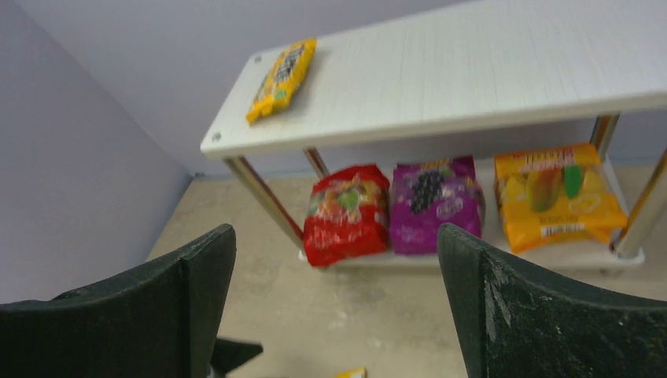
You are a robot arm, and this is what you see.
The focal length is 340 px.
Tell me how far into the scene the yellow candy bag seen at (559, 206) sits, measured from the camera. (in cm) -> 43.3 cm.
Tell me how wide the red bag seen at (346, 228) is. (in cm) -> 13.3 cm.
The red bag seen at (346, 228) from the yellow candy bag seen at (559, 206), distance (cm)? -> 29.0 cm.
